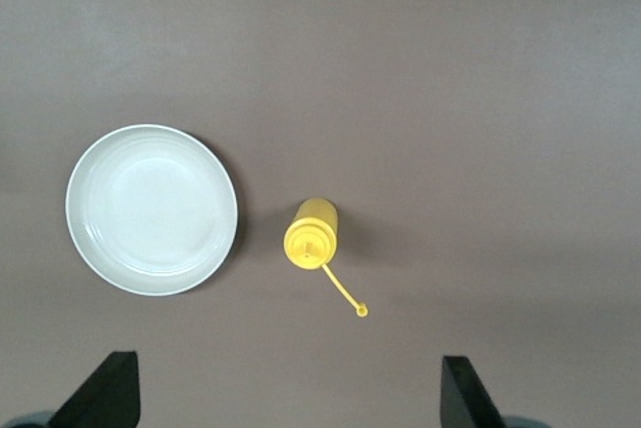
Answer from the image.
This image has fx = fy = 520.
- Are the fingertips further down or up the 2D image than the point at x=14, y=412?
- Up.
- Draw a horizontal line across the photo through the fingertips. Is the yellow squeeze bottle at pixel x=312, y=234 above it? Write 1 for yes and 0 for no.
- 1.
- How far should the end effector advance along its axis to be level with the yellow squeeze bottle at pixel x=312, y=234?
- Approximately 285 millimetres.
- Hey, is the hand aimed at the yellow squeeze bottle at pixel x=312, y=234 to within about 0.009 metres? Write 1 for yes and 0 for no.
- 0
